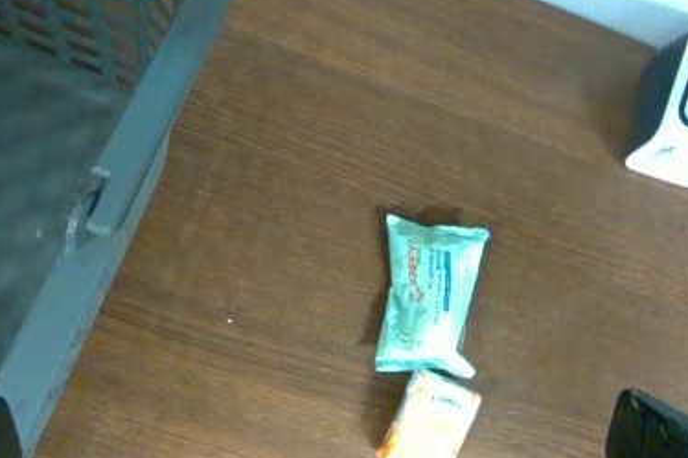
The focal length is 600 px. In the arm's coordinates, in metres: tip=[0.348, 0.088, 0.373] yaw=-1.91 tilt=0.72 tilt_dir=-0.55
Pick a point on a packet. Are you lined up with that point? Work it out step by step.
Packet: at (436, 252)
Where the gripper would land if it went straight down: (227, 380)
Gap right in the picture ≈ 0.165 m
Gap up in the picture ≈ 0.102 m
Picture right, in the arm's axes = (cos(yaw), sin(yaw)) = (cos(-1.91), sin(-1.91)) = (-0.333, -0.943)
Picture up, in the arm's axes = (-sin(yaw), cos(yaw)) = (0.943, -0.333)
Move = gap right × picture right + gap up × picture up = 0.165 × (-0.333, -0.943) + 0.102 × (0.943, -0.333) = (0.041, -0.190) m
Goal = tip + move = (0.348, 0.088) + (0.041, -0.190) = (0.389, -0.102) m
Length of the move = √(0.041² + (-0.190)²) = 0.194 m
Lined up (within 0.02 m)? 0.194 ≥ 0.02, so no
